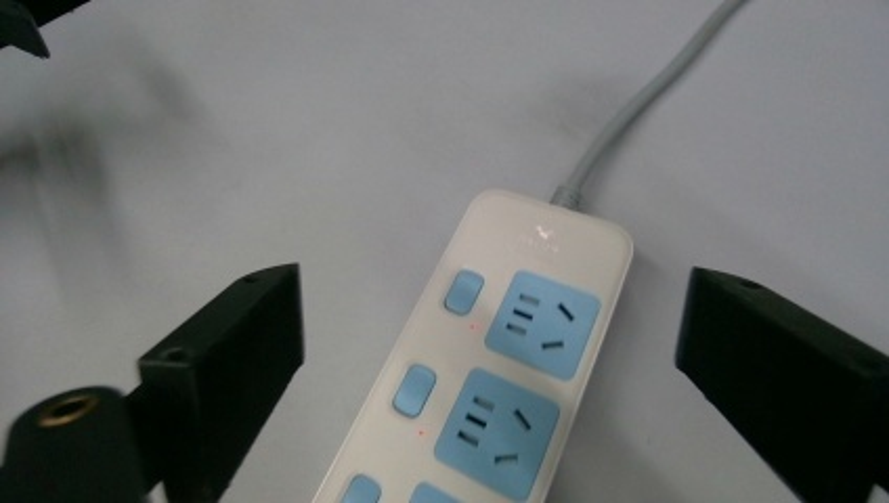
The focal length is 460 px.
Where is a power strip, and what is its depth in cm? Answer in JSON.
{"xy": [458, 436], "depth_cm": 15.5}
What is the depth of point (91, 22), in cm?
40.0
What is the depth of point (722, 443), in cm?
16.3
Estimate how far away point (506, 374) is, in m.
0.16
